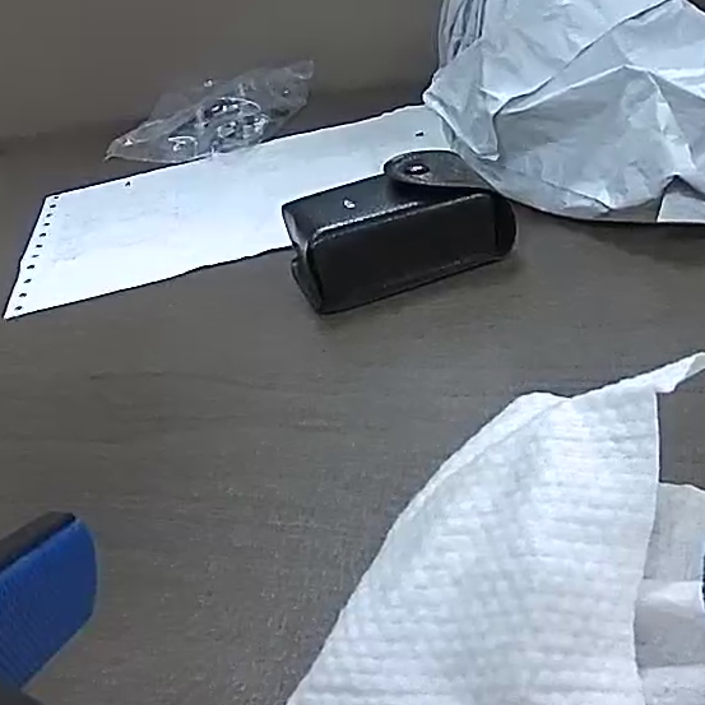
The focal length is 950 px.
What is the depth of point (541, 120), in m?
0.37
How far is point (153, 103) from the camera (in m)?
0.59
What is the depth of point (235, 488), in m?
0.27
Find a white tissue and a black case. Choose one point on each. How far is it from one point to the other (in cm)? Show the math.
White tissue: at (519, 632), depth ≈ 17.2 cm
Black case: at (427, 218), depth ≈ 33.9 cm
Offset across the image ≈ 9.3 cm
Depth offset = 33.9 - 17.2 = 16.7 cm
Straight-line distance = √(offset across the image² + depth offset²) = √(9.3² + 16.7²) = 19.1 cm
